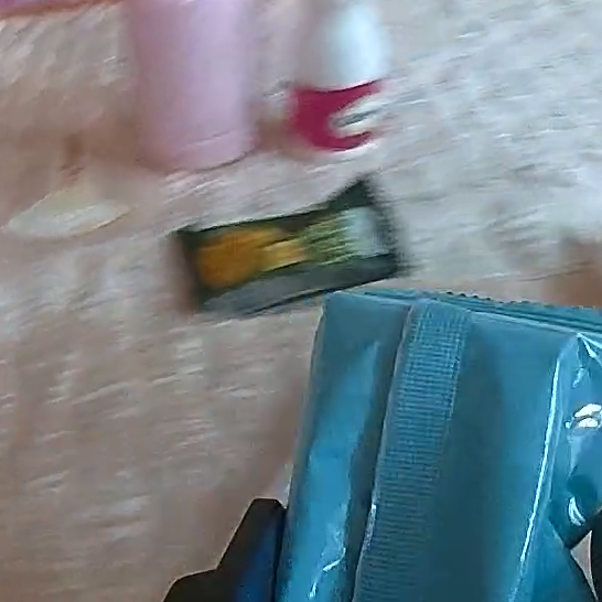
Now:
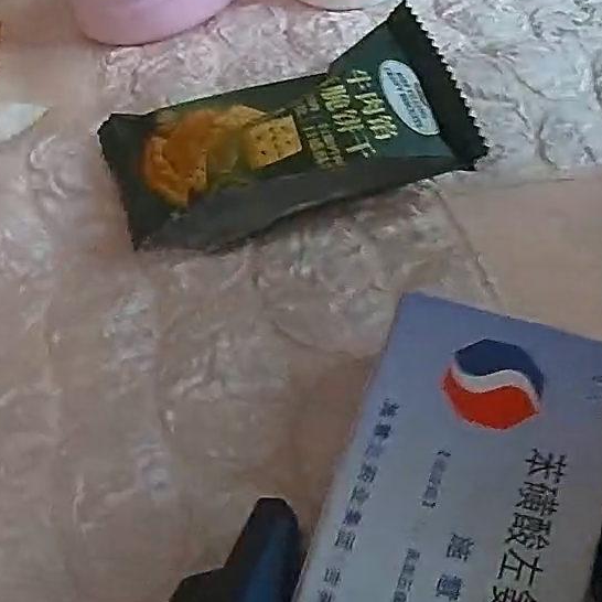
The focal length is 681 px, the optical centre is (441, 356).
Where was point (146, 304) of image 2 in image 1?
[201, 343]
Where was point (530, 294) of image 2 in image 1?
hidden
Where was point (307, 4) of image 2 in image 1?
[303, 156]
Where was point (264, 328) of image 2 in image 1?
[271, 361]
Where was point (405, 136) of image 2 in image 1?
[362, 256]
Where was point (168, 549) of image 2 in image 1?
[208, 475]
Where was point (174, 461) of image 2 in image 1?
[214, 429]
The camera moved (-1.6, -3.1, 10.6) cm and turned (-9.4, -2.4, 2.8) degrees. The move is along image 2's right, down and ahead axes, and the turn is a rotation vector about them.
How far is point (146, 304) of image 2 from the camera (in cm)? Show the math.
Match in image 1: (201, 343)
Lens distortion: too large to triangulate
Depth by eye ≈ 15.2 cm
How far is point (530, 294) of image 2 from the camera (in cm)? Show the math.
Match in image 1: hidden, so can't triangulate
Depth by eye ≈ 15.5 cm
